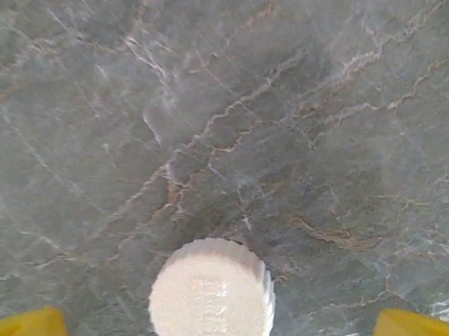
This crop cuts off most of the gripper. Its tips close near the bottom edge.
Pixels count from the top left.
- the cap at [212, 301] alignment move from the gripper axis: 0.2 cm to the left and 2.6 cm down
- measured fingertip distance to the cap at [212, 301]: 4.6 cm
